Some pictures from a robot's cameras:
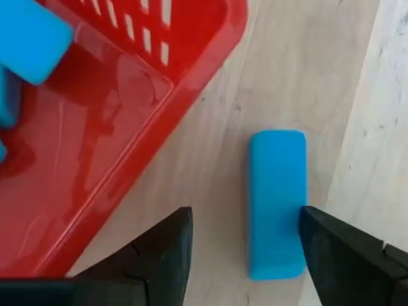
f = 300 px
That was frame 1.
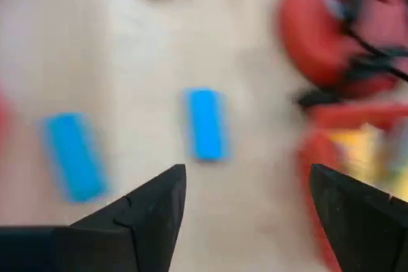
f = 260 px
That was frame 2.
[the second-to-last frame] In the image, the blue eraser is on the right.
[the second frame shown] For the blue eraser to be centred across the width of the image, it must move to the right.
